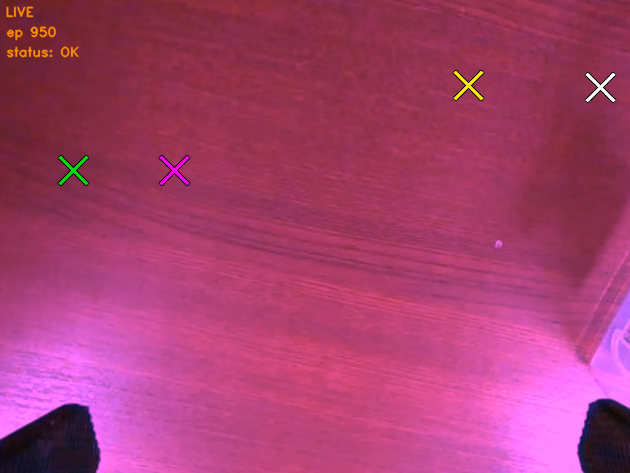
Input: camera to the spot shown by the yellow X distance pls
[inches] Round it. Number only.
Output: 12
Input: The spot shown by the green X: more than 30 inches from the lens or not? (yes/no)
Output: no
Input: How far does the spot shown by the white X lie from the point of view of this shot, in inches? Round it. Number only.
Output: 12
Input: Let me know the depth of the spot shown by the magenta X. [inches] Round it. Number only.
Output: 13
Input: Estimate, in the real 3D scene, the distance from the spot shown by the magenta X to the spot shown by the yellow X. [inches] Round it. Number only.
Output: 7
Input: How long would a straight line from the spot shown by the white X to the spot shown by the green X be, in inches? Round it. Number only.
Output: 13
